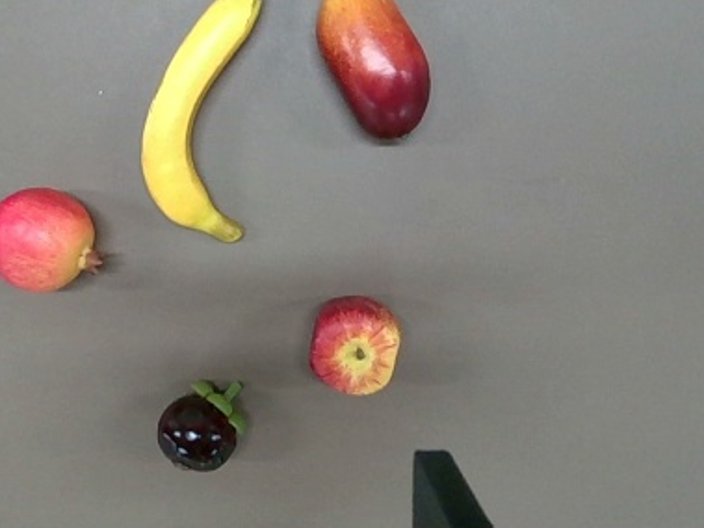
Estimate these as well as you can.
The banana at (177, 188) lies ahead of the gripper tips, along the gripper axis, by 37 centimeters.
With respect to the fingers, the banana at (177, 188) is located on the left.
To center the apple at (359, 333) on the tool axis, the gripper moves 9 centimeters to the right and 6 centimeters down.
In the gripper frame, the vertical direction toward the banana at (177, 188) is up.
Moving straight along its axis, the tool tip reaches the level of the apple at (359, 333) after 34 centimeters.
